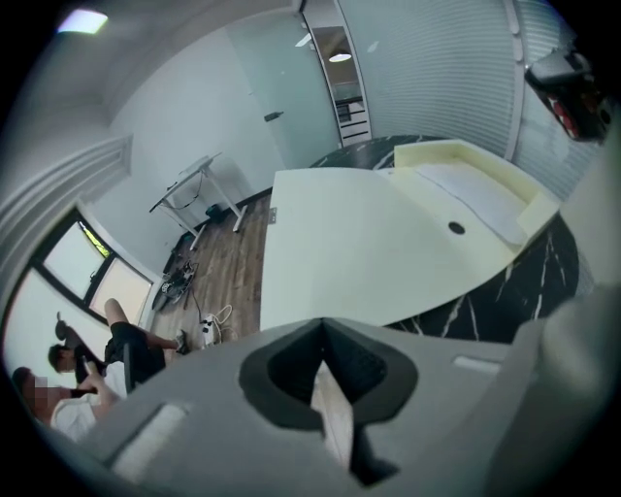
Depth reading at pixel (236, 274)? Roughly 133cm
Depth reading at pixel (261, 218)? Roughly 180cm
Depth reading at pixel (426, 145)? Roughly 25cm
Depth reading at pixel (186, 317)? Roughly 116cm
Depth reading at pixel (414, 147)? Roughly 26cm
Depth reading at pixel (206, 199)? Roughly 202cm
